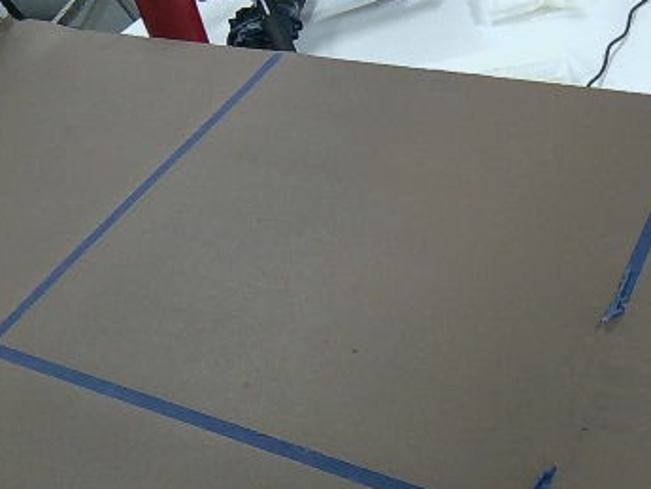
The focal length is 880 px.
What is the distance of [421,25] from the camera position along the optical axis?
1070mm

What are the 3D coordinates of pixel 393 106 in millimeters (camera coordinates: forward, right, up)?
(757, 59, 118)

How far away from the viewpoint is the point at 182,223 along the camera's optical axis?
69.5 cm

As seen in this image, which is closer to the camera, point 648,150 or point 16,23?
point 648,150

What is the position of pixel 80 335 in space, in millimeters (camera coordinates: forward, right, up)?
(624, -170, -63)

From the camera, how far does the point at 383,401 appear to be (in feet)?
1.70

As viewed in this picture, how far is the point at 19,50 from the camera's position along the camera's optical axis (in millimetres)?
994

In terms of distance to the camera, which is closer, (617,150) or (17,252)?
(617,150)

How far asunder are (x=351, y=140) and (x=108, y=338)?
0.26 m

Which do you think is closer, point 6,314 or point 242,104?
point 6,314

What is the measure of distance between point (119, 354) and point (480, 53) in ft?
1.90

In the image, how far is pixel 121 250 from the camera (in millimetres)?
687

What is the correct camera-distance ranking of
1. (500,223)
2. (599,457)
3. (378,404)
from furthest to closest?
(500,223) → (378,404) → (599,457)

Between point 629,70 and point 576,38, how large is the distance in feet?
0.30

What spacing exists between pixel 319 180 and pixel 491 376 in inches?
9.80

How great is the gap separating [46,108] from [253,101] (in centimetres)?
21.7

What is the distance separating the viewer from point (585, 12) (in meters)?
1.01

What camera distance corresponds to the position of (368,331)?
0.56 meters

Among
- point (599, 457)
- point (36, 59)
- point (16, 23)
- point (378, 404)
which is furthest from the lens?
point (16, 23)

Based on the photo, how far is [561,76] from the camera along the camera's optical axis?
90.5cm

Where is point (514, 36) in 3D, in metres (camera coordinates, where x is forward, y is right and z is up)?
(1.006, 0.216, 0.237)

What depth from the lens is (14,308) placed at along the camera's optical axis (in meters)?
0.66

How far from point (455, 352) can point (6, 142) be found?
51.4 centimetres
